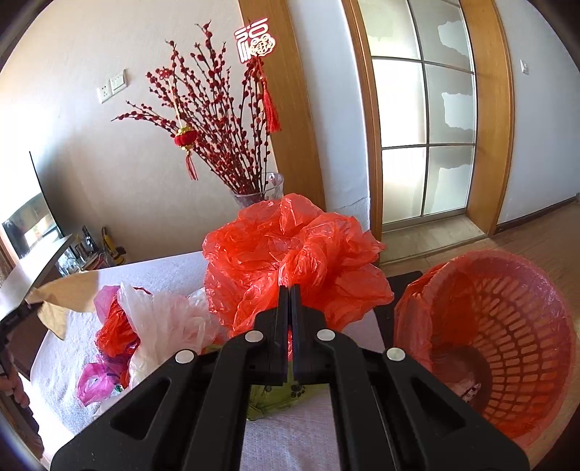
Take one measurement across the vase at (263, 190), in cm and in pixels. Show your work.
True size ≈ 12.4 cm
Edges: (238, 204), (283, 180)
Apparent size = √((283 − 238)² + (204 − 180)²) = 51 px
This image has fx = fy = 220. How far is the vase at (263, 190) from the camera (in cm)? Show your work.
Depth = focal length × true size / apparent size = 220 × 12.4 / 51 = 53.5 cm
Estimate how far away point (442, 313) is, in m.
0.267
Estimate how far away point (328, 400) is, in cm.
16.4
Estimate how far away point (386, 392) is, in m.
0.054
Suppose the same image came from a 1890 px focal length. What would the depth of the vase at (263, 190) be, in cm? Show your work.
Depth = focal length × true size / apparent size = 1890 × 12.4 / 51 = 459.5 cm
